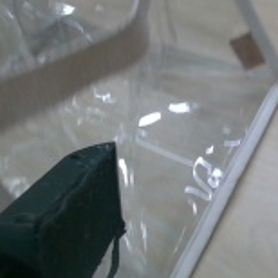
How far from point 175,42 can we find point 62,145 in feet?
0.456

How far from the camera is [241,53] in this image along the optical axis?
1.118 feet

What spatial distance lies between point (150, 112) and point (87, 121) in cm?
5.2

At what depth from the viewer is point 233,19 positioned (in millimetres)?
371

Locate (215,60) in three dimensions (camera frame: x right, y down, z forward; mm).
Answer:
(68, -70, 344)

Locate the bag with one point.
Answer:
(78, 73)

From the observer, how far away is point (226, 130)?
0.296 meters

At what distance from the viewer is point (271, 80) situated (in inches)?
12.34

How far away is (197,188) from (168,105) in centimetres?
8.3

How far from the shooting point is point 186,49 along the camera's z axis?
362mm

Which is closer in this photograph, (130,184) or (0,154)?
(130,184)

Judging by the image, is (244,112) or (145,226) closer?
(145,226)

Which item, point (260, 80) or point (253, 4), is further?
point (253, 4)

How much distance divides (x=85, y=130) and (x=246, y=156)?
13.3 cm

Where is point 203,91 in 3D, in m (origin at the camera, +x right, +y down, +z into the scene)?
(0.054, -0.040, 0.327)

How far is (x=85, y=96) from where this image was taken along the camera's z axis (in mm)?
361

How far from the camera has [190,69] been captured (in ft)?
1.132

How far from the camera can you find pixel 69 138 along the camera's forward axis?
0.335 metres
